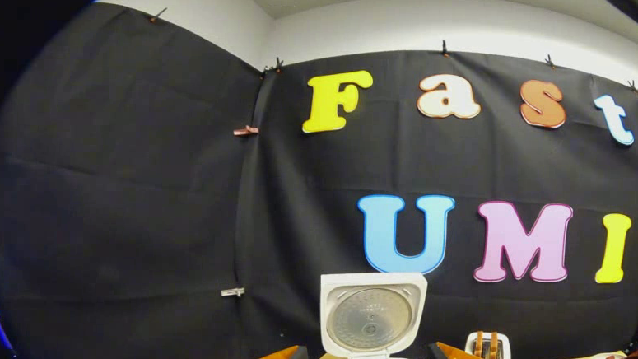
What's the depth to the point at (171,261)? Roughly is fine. Around 77 cm.
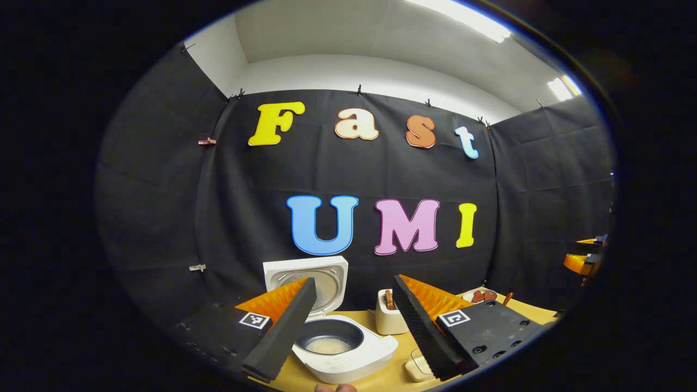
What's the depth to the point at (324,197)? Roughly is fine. Around 81 cm.
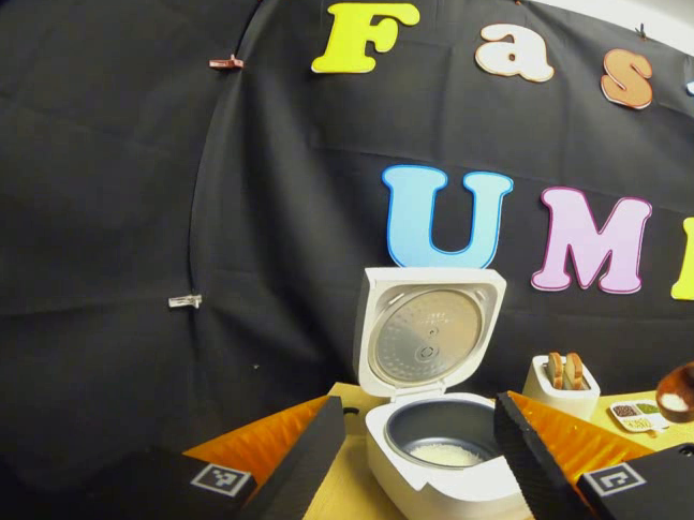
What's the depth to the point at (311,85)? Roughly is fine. Around 85 cm.
